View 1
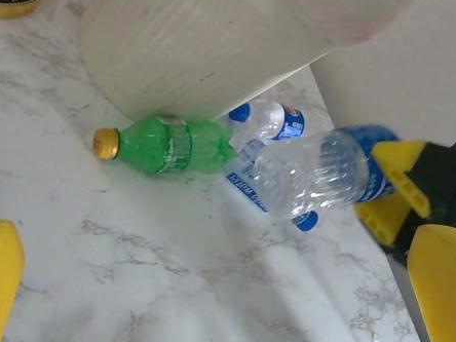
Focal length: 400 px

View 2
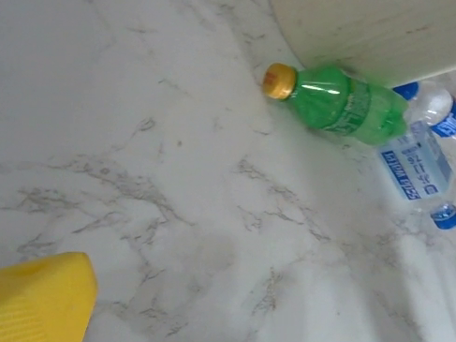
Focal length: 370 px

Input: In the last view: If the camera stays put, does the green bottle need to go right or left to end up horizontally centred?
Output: left
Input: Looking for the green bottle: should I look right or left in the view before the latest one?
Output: left
